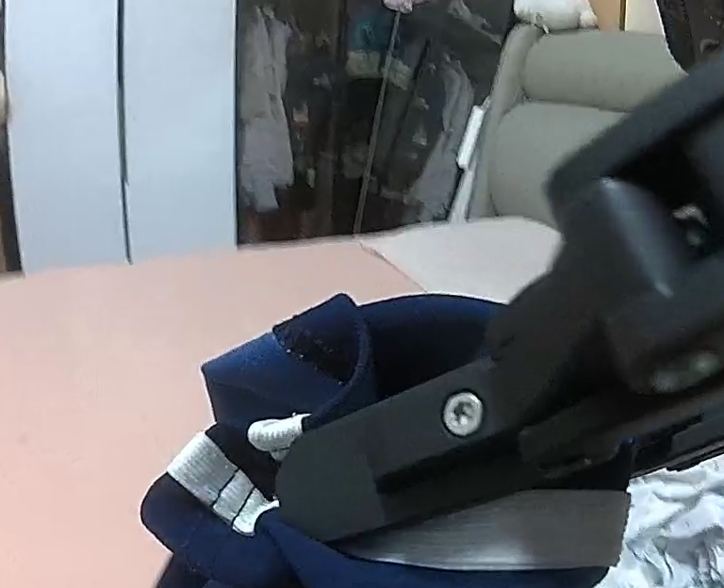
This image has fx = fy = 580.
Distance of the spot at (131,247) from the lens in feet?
6.5 feet.
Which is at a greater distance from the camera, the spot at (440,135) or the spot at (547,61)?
The spot at (440,135).
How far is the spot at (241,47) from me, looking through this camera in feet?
6.4 feet.
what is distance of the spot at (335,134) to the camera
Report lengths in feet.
7.1 feet.
